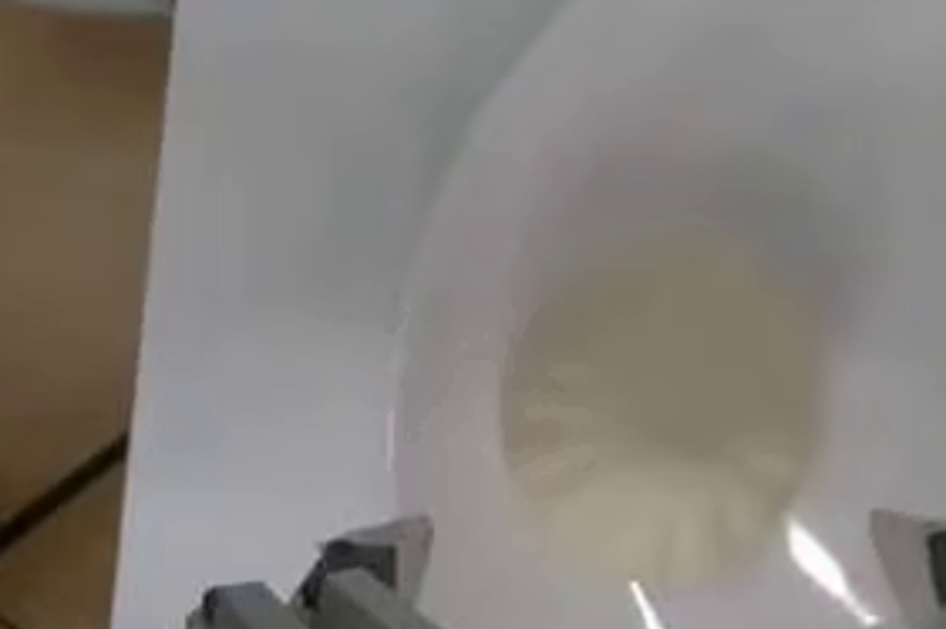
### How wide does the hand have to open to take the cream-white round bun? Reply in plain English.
Probably around 82 mm.

